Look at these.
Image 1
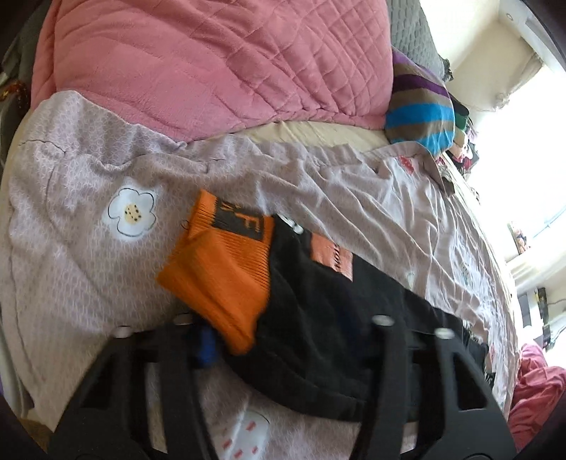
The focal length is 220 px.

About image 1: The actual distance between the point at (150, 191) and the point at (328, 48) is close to 32 cm.
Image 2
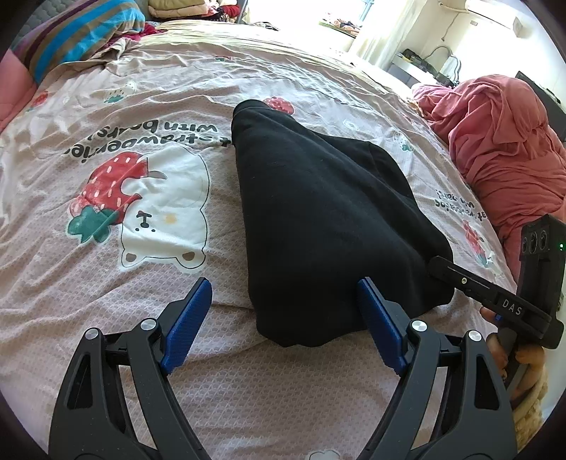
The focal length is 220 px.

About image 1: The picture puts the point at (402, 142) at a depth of 43 cm.
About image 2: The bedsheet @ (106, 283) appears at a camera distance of 12 cm.
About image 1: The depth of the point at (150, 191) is 11 cm.
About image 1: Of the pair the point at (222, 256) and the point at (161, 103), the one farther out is the point at (161, 103).
